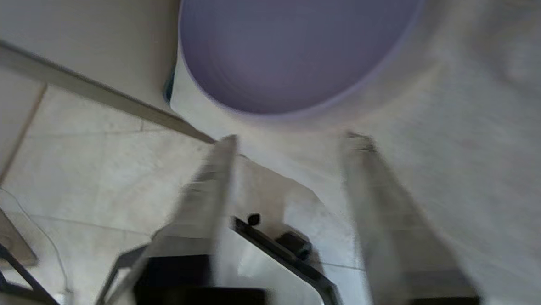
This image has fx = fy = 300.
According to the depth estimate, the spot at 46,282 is 1.109 metres from the camera.
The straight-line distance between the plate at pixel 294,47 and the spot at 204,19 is 0.098 metres.
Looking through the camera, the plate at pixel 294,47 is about 0.236 metres away.
